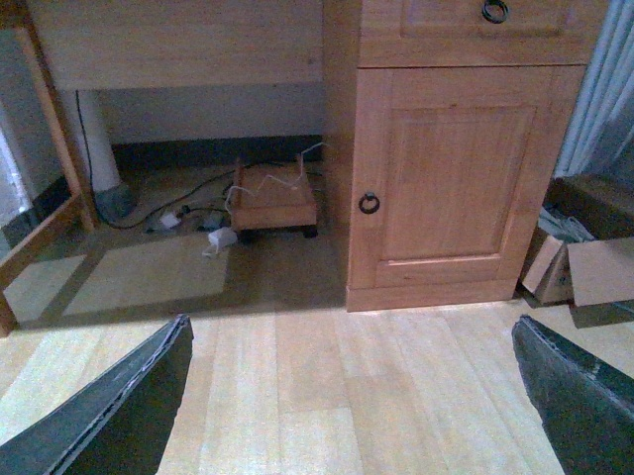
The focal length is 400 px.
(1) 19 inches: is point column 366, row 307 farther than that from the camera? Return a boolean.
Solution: true
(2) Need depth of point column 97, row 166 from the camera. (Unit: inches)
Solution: The depth is 49.3 inches.
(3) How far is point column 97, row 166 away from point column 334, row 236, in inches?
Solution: Roughly 31.8 inches.
